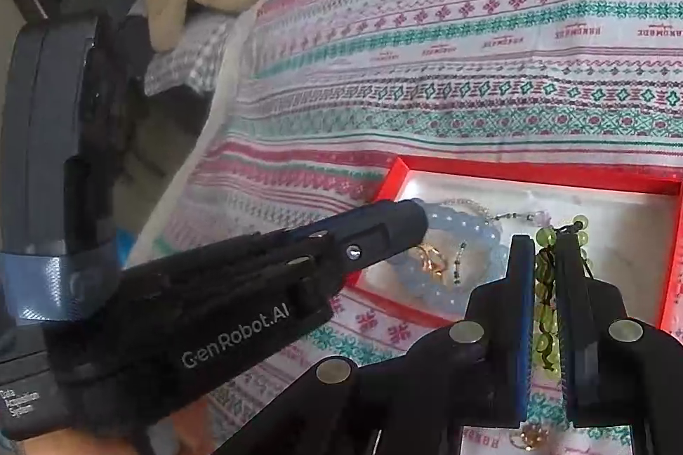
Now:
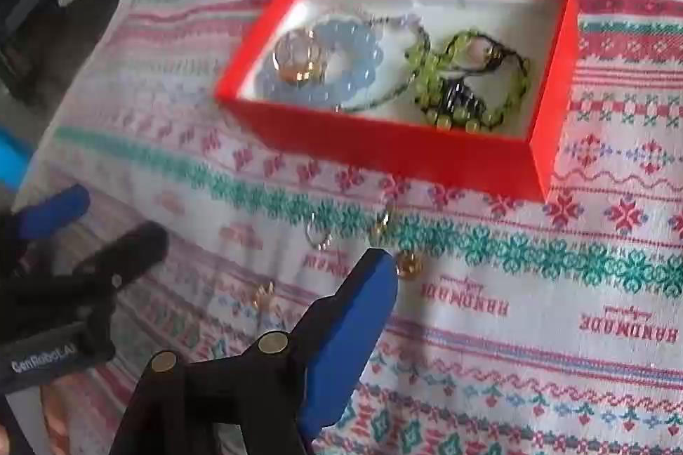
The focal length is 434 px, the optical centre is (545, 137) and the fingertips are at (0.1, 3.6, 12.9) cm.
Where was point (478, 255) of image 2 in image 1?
[599, 430]
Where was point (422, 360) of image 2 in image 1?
out of view
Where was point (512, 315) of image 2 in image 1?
out of view
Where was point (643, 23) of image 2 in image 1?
out of view
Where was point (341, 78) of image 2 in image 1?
[476, 278]
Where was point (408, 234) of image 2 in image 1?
[536, 410]
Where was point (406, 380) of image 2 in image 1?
out of view
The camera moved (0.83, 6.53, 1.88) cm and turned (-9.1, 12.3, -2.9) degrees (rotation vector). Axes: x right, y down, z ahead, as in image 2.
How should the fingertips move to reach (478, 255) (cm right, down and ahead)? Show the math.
Same point in image 1: (599, 430)
Lens distortion: too large to triangulate
Estimated depth ≈ 18.5 cm
Right of the camera ≈ -3.0 cm
Down from the camera ≈ 5.2 cm
From the fingertips = (right, down, depth) − fingertips = (-3.0, 5.2, 18.5) − (0.1, 3.6, 12.9) = (-3.1, 1.6, 5.6) cm
Between the fingers? no
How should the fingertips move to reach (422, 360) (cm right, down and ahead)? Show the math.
Same point in image 1: out of view, so can't triangulate
Estimated depth ≈ 16.2 cm
Right of the camera ≈ -5.2 cm
Down from the camera ≈ 9.5 cm
From the fingertips = (right, down, depth) − fingertips = (-5.2, 9.5, 16.2) − (0.1, 3.6, 12.9) = (-5.3, 5.9, 3.3) cm
Between the fingers? no
